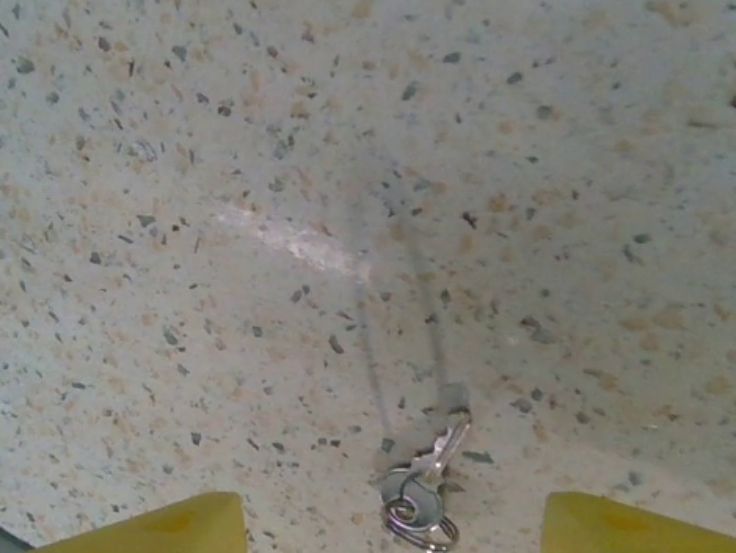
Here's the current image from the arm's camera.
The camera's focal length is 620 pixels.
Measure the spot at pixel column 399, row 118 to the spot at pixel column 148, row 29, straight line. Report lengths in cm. 4.9
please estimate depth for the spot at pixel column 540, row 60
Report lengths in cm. 8.9
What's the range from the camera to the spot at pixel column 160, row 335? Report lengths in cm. 13.3
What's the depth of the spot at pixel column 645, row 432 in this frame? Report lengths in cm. 10.1
